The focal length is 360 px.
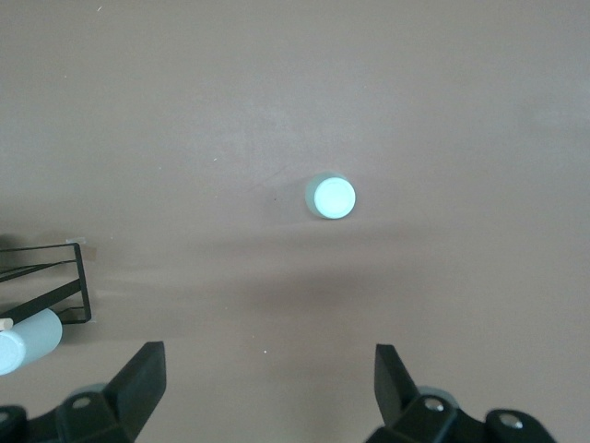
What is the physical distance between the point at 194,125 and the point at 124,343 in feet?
1.238

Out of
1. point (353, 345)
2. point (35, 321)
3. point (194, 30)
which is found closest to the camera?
point (35, 321)

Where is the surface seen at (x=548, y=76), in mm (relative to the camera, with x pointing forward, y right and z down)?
(552, 392, -229)

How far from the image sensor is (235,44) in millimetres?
537

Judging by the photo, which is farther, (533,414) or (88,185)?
(533,414)

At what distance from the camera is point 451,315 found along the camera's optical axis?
0.598 m

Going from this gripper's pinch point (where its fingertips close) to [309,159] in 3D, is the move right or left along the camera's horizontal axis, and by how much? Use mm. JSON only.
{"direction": "right", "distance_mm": 30}

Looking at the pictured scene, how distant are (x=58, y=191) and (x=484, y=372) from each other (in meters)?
0.767

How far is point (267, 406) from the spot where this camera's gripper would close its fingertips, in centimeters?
51.7

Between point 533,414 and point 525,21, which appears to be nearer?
point 525,21

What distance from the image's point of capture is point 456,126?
55.9 centimetres

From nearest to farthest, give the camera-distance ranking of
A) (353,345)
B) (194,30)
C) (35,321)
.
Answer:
(35,321)
(194,30)
(353,345)

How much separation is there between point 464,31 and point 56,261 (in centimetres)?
73.5

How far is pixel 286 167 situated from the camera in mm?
562

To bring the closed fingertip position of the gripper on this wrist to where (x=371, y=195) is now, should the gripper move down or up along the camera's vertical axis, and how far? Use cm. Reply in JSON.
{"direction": "up", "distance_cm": 10.4}

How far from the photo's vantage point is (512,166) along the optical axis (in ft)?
1.866

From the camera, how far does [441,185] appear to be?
57.0 centimetres

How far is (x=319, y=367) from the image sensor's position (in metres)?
0.604

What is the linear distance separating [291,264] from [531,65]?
488 mm

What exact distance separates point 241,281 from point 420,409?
497mm

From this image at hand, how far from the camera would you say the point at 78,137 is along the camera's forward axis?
0.548 m

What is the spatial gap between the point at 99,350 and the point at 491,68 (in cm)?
77.9

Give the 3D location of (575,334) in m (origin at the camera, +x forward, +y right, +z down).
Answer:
(0.607, 0.478, 0.192)

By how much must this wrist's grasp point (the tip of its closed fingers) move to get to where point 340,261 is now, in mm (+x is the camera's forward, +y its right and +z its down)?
(419, 81, 3)

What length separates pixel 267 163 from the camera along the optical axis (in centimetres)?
56.0

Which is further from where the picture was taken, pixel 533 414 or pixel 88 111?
pixel 533 414

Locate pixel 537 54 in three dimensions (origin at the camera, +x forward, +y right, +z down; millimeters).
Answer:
(548, 373, -260)
